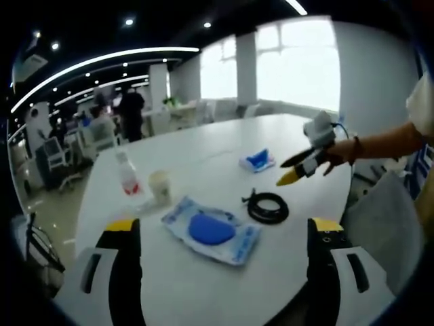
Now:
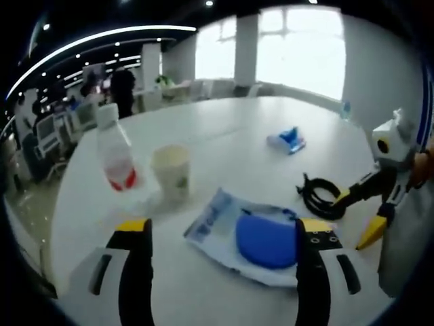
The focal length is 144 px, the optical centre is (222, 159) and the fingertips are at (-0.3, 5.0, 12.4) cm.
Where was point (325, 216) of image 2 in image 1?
[260, 220]
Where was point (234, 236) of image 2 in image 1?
[188, 224]
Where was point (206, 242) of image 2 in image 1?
[173, 225]
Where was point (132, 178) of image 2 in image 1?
[136, 188]
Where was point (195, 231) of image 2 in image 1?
[168, 218]
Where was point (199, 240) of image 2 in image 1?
[169, 223]
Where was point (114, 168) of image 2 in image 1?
[126, 181]
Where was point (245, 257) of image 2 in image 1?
[191, 235]
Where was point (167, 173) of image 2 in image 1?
[156, 186]
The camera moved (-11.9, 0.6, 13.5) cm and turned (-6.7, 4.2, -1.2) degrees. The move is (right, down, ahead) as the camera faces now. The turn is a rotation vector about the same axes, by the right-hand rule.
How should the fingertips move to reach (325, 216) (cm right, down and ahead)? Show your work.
Same point in image 1: (260, 220)
Lens distortion: too large to triangulate
Depth ≈ 19.4 cm
Right of the camera ≈ 18.2 cm
Down from the camera ≈ 10.1 cm
Offset = (right, down, depth) − fingertips = (18.2, 10.1, 19.4) − (-0.3, 5.0, 12.4) = (18.5, 5.1, 7.0) cm
Between the fingers? no
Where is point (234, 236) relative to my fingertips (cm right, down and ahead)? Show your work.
Same point in image 1: (188, 224)
Lens distortion: too large to triangulate
Depth ≈ 17.4 cm
Right of the camera ≈ 1.6 cm
Down from the camera ≈ 10.3 cm
Offset = (right, down, depth) − fingertips = (1.6, 10.3, 17.4) − (-0.3, 5.0, 12.4) = (1.9, 5.3, 5.0) cm
Between the fingers? no
